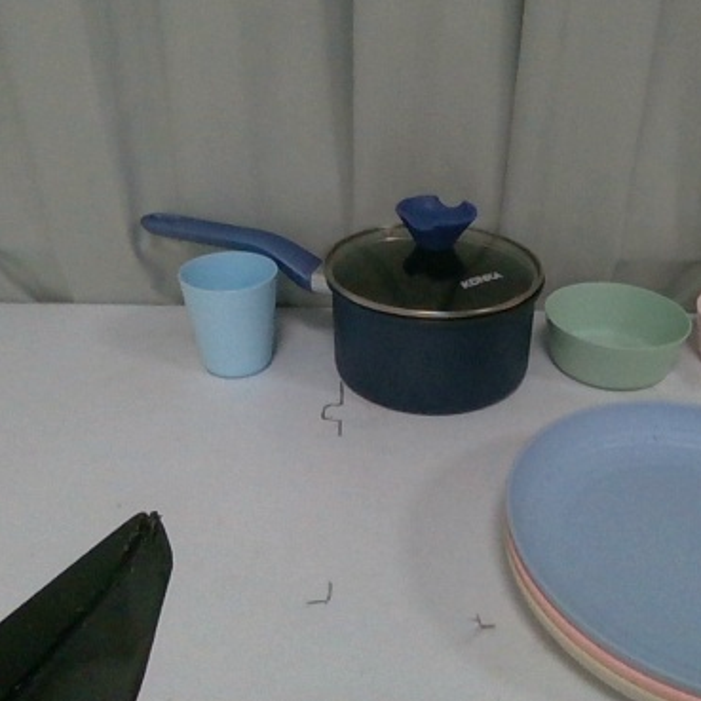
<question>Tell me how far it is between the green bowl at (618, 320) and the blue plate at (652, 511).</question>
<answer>24.8 cm.</answer>
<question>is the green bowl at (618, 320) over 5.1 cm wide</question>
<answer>Yes.</answer>
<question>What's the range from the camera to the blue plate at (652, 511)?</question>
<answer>46.7 cm.</answer>
